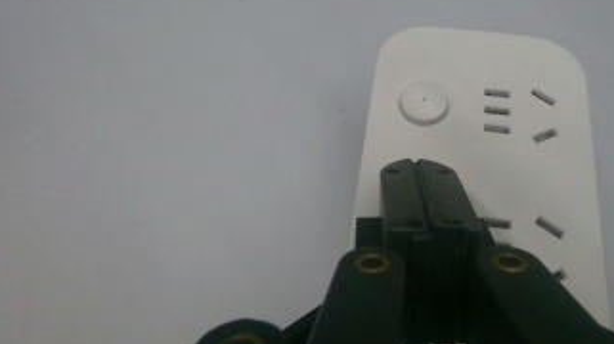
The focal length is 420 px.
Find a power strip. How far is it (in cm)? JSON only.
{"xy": [481, 106], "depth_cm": 12.8}
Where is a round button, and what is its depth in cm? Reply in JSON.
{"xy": [423, 98], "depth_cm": 12.7}
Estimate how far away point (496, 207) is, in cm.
11.4
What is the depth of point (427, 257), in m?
0.072
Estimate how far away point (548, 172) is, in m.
0.118
